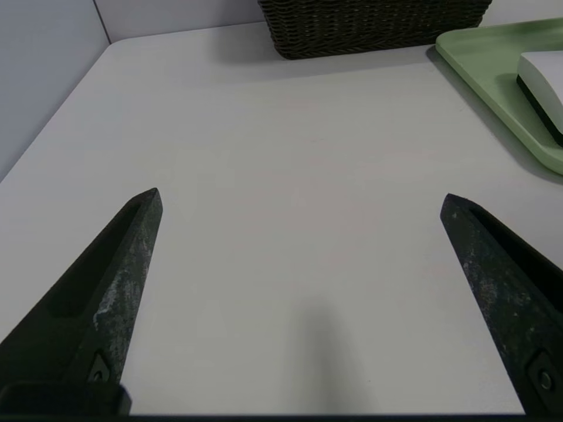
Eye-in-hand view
Point (488,200) is at a depth of 24.8 cm.
The nearer to the camera, of point (47,81) and point (278,181), is point (278,181).
distance from point (216,187) to point (488,200) is roughly 18.7 cm
